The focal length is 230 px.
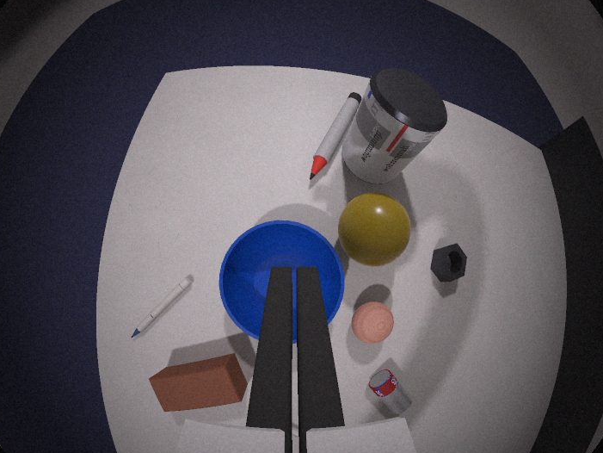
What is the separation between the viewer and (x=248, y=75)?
0.279 meters

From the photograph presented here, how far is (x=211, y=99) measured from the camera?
0.864 ft

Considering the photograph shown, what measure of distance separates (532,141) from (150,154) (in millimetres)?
3001

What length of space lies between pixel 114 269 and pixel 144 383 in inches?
5.31

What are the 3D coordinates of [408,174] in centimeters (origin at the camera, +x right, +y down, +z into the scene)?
(13.1, -6.4, 25.7)

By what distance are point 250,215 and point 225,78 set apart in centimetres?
21.8

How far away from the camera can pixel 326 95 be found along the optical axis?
0.278 metres

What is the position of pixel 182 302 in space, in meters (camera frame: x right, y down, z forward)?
(-0.119, 0.076, 0.201)

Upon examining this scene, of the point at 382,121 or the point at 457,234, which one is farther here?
the point at 457,234

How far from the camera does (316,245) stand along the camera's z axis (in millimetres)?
200

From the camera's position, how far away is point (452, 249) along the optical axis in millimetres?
216

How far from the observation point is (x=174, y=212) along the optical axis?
0.222 metres

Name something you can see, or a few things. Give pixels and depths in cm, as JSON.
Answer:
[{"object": "can", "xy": [392, 125], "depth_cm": 15.4}, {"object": "battery", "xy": [390, 391], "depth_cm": 17.0}, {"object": "ball", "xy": [374, 229], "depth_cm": 16.8}, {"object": "bowl", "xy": [276, 251], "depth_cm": 21.5}, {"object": "pen", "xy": [162, 306], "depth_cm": 19.0}, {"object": "block", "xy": [199, 384], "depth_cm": 14.8}]

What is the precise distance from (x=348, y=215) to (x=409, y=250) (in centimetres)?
10.1

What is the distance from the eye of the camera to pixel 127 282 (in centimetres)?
19.9

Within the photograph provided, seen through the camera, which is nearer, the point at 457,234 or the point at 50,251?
the point at 457,234

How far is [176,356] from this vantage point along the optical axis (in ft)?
0.610

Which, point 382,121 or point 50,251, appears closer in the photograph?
point 382,121
